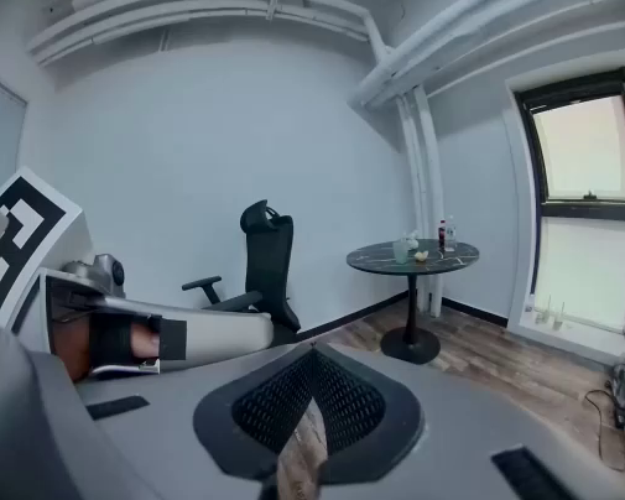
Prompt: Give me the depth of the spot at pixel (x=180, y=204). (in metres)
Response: 1.045m

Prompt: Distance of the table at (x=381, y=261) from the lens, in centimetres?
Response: 95.8cm

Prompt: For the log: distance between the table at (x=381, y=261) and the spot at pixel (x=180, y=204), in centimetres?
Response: 127.4cm

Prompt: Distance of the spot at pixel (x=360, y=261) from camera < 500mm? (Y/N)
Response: N

